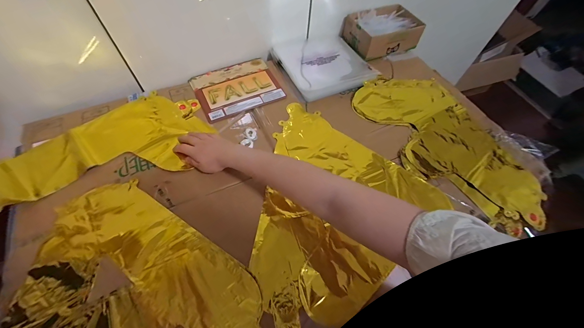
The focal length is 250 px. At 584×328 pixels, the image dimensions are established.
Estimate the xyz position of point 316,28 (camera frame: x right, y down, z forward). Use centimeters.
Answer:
(6.9, -38.7, 70.9)

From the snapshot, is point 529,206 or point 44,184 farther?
point 529,206

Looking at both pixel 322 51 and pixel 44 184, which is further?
pixel 322 51

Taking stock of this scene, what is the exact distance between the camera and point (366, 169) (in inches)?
20.65

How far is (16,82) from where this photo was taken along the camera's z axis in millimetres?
515

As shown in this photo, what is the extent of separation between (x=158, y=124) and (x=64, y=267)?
0.306m

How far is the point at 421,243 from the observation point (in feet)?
0.847

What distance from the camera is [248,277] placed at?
0.404 metres

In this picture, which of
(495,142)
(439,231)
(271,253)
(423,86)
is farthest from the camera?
(423,86)

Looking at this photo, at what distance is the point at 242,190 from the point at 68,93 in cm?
46.8

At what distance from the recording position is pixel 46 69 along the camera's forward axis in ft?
1.710

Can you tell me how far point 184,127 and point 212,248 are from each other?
10.98 inches

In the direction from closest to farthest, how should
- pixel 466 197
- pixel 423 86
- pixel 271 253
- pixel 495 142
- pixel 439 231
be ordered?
pixel 439 231 < pixel 271 253 < pixel 466 197 < pixel 495 142 < pixel 423 86

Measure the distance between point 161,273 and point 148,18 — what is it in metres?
0.552

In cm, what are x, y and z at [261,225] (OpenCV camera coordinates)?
(-5.4, 11.0, 44.7)

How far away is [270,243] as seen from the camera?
43.2 cm

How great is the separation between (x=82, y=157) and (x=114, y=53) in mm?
241

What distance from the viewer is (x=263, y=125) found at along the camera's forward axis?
570mm

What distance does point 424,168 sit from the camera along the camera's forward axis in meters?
0.536

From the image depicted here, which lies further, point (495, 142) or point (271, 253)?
point (495, 142)

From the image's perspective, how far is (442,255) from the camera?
242 mm

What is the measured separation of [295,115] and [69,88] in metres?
0.510

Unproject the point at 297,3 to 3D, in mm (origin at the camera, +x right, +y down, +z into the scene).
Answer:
(15, -417, 648)
